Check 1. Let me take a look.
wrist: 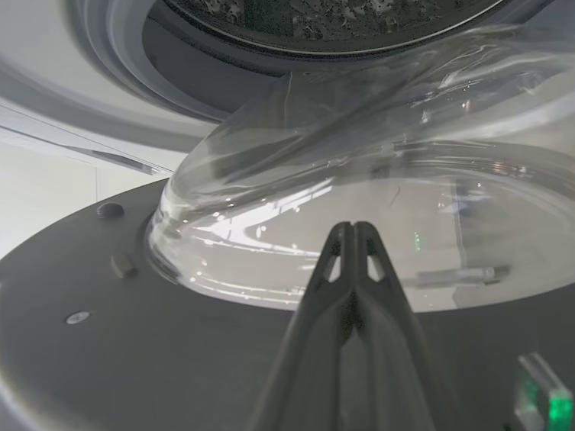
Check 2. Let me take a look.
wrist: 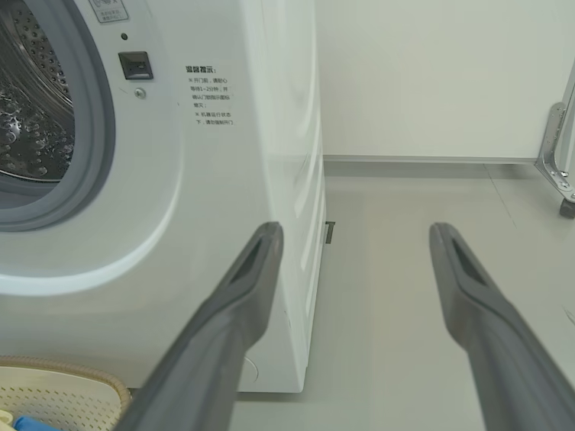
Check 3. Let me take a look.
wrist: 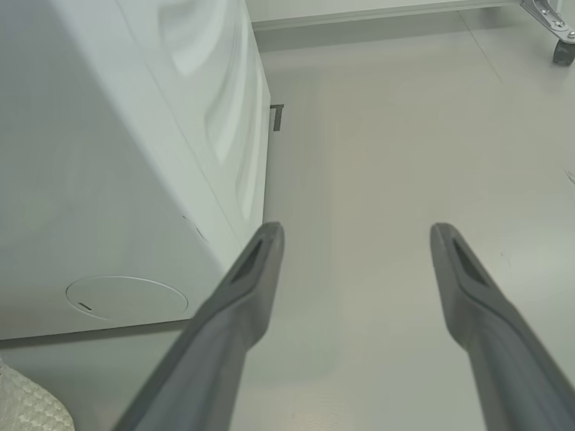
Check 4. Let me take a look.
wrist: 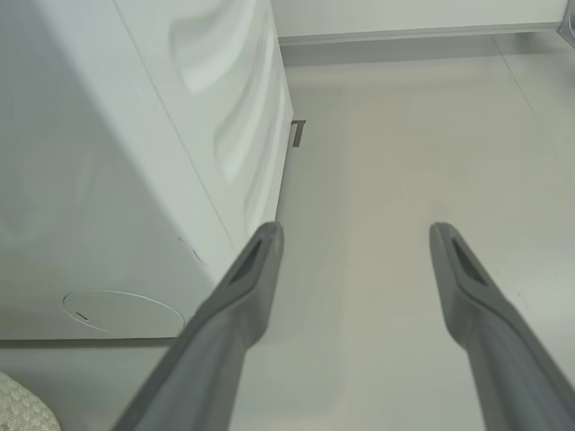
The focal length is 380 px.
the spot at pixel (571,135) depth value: 603 millimetres
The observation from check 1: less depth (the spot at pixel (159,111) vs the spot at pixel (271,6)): The spot at pixel (159,111)
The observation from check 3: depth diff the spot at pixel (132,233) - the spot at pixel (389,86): -431 millimetres
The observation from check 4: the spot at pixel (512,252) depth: 468 millimetres
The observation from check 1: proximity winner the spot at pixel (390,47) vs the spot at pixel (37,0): The spot at pixel (37,0)
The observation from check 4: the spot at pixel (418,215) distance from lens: 540 millimetres
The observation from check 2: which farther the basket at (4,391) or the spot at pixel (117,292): The basket at (4,391)
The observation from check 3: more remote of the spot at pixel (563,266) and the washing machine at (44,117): The spot at pixel (563,266)
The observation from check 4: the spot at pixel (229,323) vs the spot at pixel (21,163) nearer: The spot at pixel (229,323)
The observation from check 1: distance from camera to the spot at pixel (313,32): 400 millimetres
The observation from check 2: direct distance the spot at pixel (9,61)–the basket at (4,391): 547 millimetres
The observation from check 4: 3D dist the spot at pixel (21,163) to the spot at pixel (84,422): 311 millimetres
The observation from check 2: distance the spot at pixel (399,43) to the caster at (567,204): 569 millimetres
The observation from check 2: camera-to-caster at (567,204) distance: 833 millimetres
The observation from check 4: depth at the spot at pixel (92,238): 309 millimetres
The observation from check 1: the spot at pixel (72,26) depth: 228 millimetres
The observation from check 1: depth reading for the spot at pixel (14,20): 216 millimetres
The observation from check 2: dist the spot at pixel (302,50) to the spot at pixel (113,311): 413 millimetres
